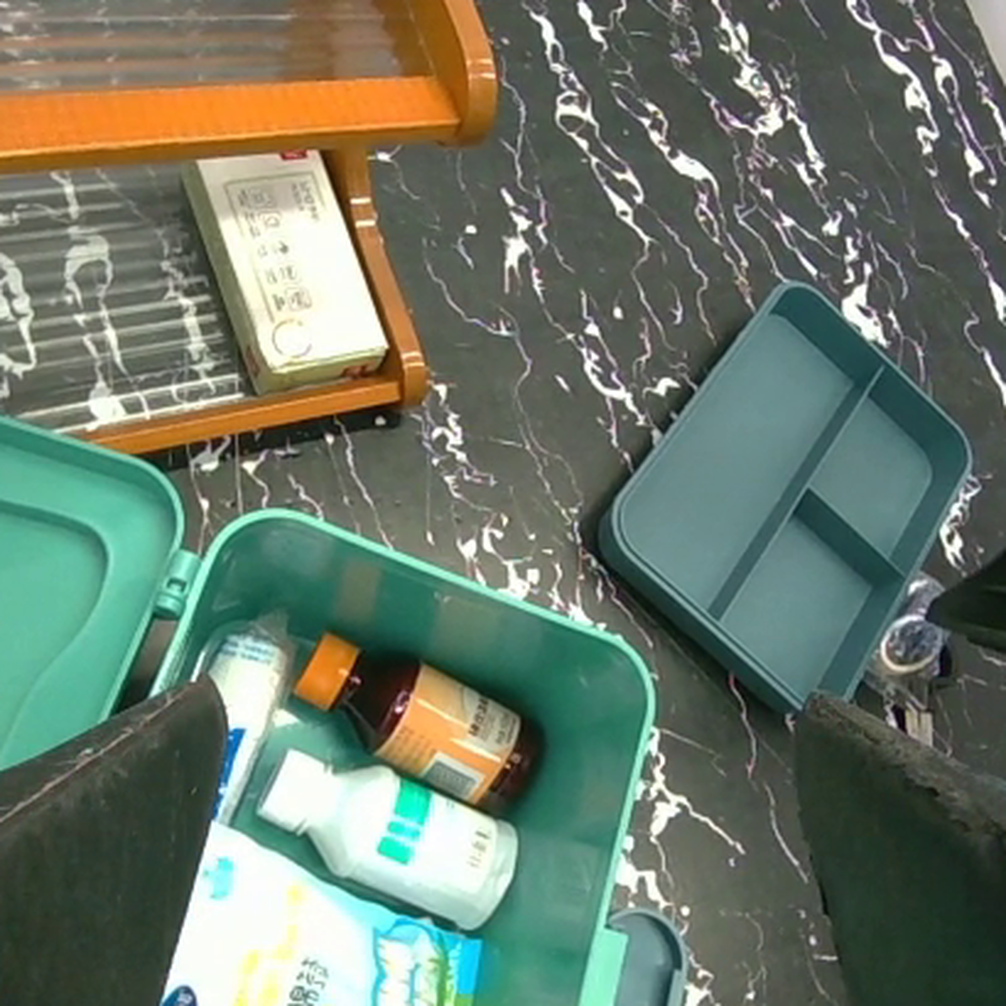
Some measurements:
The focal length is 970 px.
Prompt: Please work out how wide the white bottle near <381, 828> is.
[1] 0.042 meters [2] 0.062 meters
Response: [1] 0.042 meters

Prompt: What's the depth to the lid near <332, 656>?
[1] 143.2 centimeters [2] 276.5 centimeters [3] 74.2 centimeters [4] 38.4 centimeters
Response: [4] 38.4 centimeters

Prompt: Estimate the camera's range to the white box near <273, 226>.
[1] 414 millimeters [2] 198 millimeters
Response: [1] 414 millimeters

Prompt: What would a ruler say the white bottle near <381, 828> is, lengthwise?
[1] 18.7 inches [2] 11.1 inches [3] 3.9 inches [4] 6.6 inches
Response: [3] 3.9 inches

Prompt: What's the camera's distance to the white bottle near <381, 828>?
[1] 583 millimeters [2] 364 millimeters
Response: [2] 364 millimeters

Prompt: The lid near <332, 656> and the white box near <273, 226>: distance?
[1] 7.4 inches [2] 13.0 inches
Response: [1] 7.4 inches

